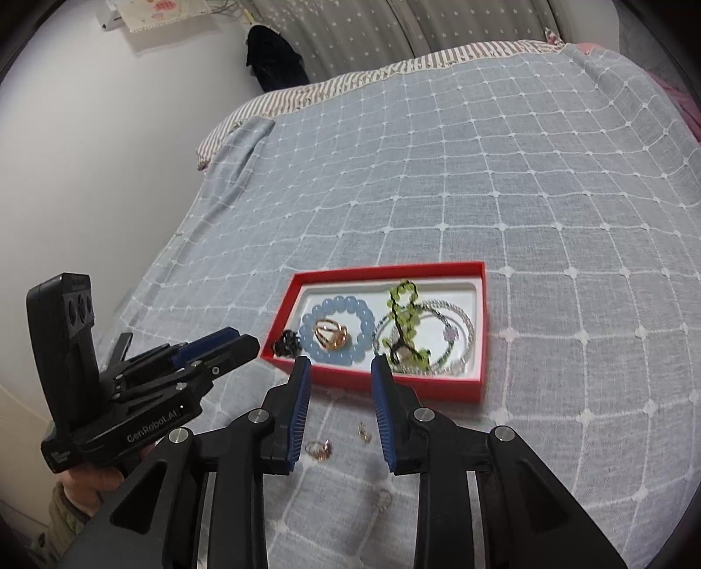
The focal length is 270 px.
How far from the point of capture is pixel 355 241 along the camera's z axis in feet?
1.17

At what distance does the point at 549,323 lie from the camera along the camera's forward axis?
182 millimetres

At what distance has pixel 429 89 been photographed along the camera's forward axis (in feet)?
1.72

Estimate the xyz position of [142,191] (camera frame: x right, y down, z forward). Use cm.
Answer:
(-127.2, -66.9, 125.2)

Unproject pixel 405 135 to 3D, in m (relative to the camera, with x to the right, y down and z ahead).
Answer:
(0.143, -0.371, 0.526)

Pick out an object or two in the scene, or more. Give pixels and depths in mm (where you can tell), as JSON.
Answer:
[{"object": "green beaded strand", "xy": [405, 326]}, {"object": "blue bead bracelet", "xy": [336, 329]}, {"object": "bedspread", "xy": [438, 197], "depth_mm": 346}, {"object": "black clip", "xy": [286, 342], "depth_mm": 226}, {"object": "red box", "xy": [343, 378], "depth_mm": 198}]

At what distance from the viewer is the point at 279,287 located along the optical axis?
14.33 inches

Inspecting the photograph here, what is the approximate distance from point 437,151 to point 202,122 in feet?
6.54

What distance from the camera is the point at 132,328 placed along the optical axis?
1.779 feet

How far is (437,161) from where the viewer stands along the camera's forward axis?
1.373 feet

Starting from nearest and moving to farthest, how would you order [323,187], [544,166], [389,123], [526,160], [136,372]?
[136,372] → [544,166] → [526,160] → [323,187] → [389,123]

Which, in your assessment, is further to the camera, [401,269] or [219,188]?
[219,188]

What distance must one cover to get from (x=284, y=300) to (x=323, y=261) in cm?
11.9

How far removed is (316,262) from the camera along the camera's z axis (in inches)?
14.41

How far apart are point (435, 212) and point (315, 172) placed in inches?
15.19

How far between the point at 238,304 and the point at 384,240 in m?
0.23

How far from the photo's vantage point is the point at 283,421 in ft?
0.24

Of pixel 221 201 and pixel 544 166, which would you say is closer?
pixel 544 166
